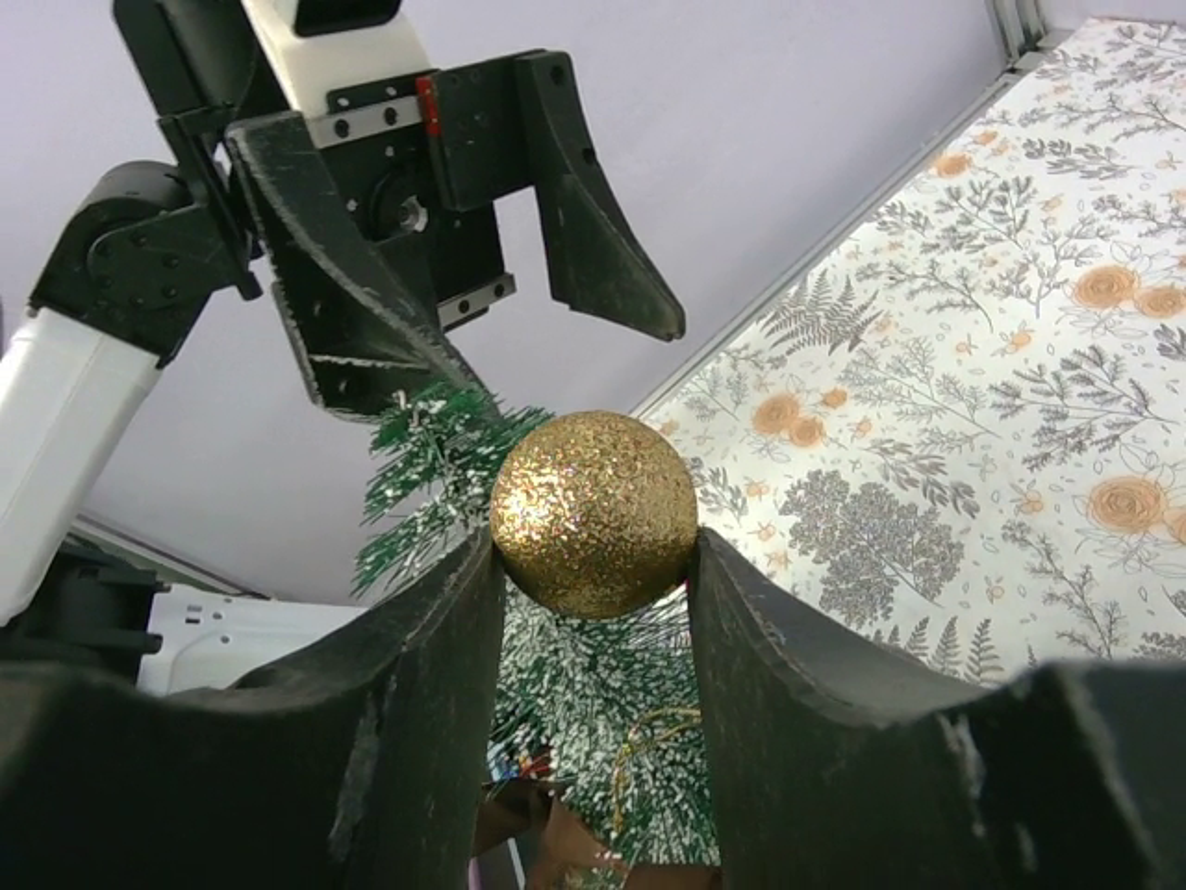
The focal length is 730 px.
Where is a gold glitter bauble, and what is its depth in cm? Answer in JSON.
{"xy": [595, 523], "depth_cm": 11.6}
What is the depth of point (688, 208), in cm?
75.1
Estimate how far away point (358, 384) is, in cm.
26.1
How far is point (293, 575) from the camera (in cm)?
84.1
